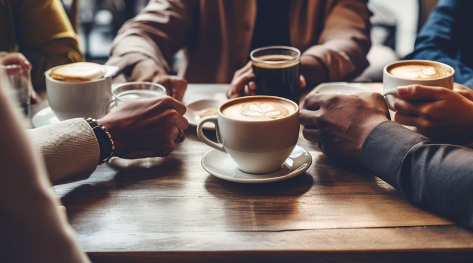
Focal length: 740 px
The estimated depth of the white coffee cup at (255,137) from the camera is thirty-seven inches.
The estimated depth of the drinking glass at (277,71) from the camera is forty-eight inches.
The estimated depth of the white saucer at (235,175) from the camera is thirty-nine inches.
The estimated depth of the black beaded bracelet at (102,140) from the camera is forty inches.
The estimated depth of the spot at (153,25) from the camera is sixty-four inches.
The estimated depth of the spot at (22,191) from the camera is twenty-five inches.
